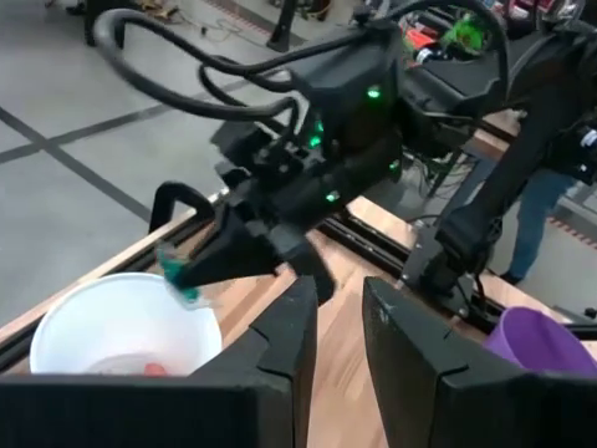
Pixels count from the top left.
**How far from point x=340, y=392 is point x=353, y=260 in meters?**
0.254

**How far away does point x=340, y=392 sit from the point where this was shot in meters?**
0.498

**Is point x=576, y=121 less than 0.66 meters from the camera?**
yes

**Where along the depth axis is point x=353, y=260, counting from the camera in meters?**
0.700

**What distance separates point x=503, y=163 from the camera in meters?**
0.546

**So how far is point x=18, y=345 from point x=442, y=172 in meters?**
2.792

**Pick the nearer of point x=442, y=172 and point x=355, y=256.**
point x=355, y=256

